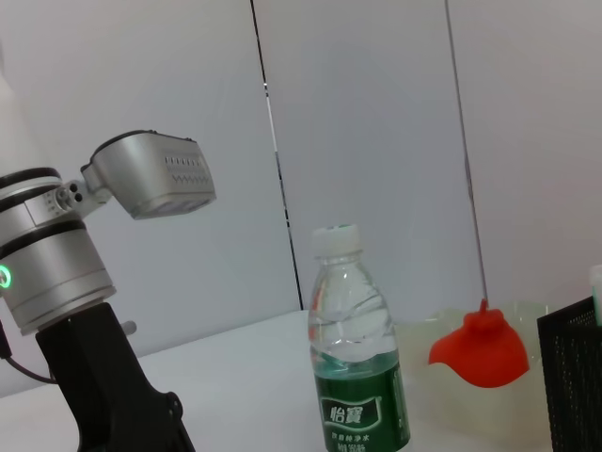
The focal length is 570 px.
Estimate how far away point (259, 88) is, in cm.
95.9
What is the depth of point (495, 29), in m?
0.59
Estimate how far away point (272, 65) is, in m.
0.95
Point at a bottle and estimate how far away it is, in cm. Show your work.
Pixel: (356, 362)
Edge pixels: (310, 348), (394, 334)
Apparent size = sqrt((394 - 310)**2 + (348 - 334)**2) = 85 px
Real size ~ 5.9 cm
Depth = focal length * real size / apparent size = 570 * 5.9 / 85 = 39.6 cm
